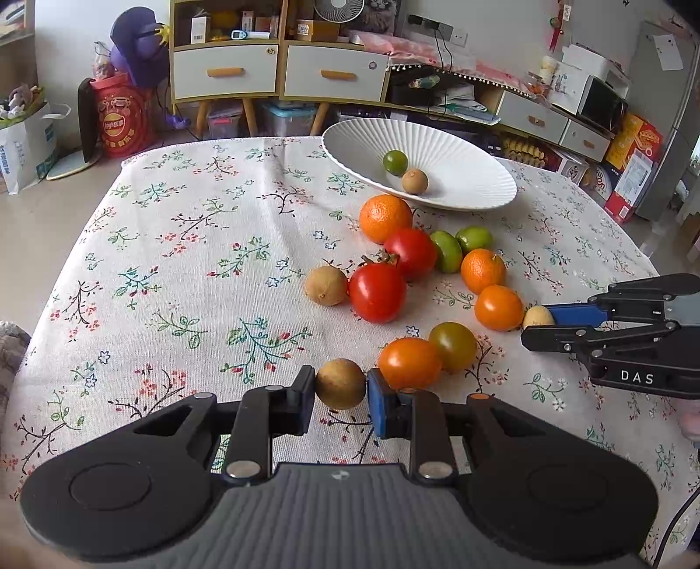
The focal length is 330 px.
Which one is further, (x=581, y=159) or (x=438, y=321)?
(x=581, y=159)

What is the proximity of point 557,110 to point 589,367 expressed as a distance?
164.3 centimetres

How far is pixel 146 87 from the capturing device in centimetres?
83.0

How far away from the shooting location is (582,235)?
1.131 feet

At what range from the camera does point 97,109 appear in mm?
796

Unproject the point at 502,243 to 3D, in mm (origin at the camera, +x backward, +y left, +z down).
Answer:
(-286, -157, -54)

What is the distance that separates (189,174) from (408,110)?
1.092m

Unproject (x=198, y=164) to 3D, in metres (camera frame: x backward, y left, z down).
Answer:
(-0.318, 0.158, -0.150)

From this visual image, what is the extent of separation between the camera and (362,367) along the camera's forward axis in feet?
0.606

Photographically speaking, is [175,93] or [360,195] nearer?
[360,195]

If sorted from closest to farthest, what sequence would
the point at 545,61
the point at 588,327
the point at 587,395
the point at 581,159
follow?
the point at 588,327 → the point at 587,395 → the point at 545,61 → the point at 581,159

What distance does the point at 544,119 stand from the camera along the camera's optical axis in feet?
3.752

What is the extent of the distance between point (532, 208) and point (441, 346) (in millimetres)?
312

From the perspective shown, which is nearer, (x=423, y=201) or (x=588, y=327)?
(x=588, y=327)

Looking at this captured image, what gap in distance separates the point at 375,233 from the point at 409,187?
89 millimetres

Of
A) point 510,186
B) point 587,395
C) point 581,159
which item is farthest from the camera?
point 581,159

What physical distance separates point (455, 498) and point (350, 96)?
1226 millimetres

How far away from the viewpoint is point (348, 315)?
0.208m

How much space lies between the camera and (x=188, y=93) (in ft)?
2.799

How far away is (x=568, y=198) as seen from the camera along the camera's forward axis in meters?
0.426

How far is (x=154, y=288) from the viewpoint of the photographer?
0.656 ft

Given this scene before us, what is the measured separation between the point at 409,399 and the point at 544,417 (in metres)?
0.138

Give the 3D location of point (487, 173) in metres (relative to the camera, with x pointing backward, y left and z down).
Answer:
(-0.320, -0.165, -0.141)
